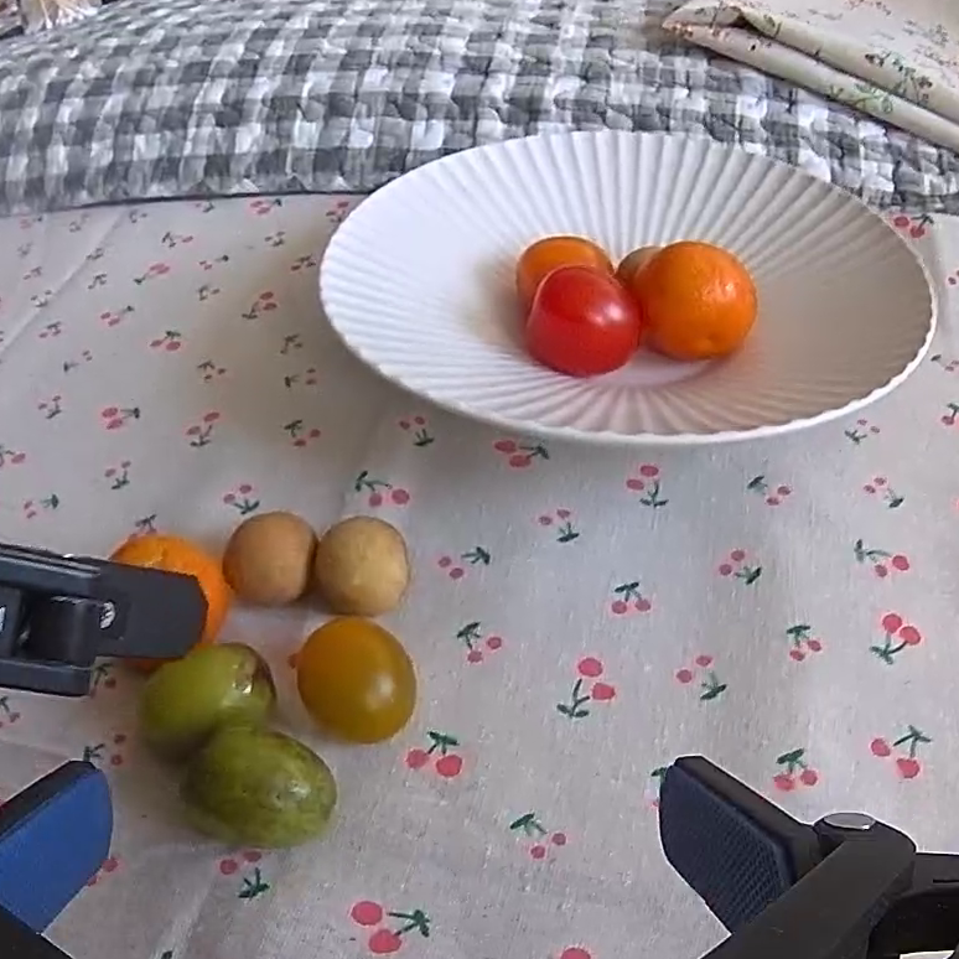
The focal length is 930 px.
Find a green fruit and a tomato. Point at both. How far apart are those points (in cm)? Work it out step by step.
Green fruit: pixel (253, 784), depth: about 20.0 cm
Tomato: pixel (584, 326), depth: about 29.7 cm
Offset in the image plane: about 15.8 cm
Depth offset = 29.7 - 20.0 = 9.7 cm
Straight-line distance = sqrt(offset in the image plane^2 + depth offset^2) = sqrt(15.8^2 + 9.7^2) = 18.5 cm
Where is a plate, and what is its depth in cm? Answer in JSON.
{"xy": [419, 297], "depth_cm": 32.8}
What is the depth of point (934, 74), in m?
0.37
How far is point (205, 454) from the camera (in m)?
0.32
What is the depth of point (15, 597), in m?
0.14
